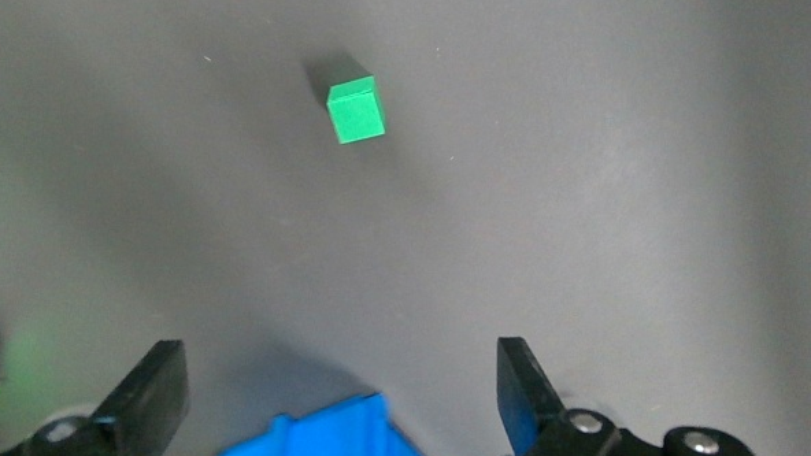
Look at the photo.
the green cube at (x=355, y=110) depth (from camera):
39.9 centimetres
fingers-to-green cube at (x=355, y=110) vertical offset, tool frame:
up by 8.8 centimetres
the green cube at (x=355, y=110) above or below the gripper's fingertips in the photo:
above
